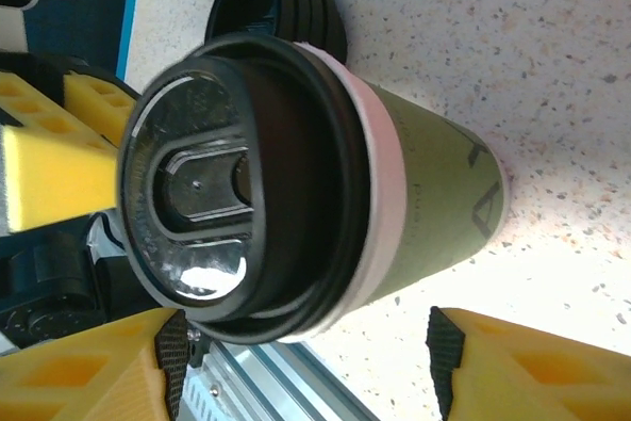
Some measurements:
How far is the lid near x=306, y=6 beyond where the jaws currently end, along the gripper axis? Give it in millimeters. -> 172 millimeters
Where do I need to move, side to side and up and down, to be pointing at the lid near x=306, y=6? Give it in millimeters. -> 1 millimeter right / 54 millimeters up
